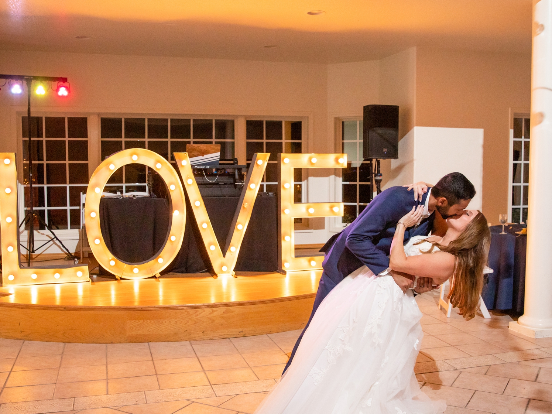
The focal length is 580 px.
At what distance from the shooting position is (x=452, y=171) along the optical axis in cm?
799

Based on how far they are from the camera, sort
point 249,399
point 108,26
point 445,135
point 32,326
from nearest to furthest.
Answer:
point 249,399, point 32,326, point 108,26, point 445,135

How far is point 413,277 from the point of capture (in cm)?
299

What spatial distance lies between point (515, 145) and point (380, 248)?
6308 mm

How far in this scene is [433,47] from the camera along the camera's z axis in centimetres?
759

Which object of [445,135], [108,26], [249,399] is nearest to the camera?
[249,399]

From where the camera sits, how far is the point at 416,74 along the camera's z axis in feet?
24.9

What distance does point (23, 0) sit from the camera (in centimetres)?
553

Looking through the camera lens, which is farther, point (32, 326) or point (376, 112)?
point (376, 112)

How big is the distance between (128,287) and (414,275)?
11.9 feet

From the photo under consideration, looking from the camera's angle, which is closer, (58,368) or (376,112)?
(58,368)

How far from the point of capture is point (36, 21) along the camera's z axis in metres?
6.30

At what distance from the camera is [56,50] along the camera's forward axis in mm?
7937

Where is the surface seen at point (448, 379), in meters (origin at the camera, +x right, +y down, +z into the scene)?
(1.24, 1.24, 4.10)

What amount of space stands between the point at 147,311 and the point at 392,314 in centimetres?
267

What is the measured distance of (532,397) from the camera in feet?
12.2

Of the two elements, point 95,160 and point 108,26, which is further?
point 95,160

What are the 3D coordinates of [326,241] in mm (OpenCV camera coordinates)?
(796, 544, 9003)

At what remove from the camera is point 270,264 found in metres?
6.63

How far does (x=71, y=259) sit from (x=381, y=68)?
202 inches

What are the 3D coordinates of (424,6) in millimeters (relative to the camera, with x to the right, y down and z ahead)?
(1466, -1971, 5659)

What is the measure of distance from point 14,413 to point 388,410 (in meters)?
2.30

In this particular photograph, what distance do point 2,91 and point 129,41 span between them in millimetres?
1930
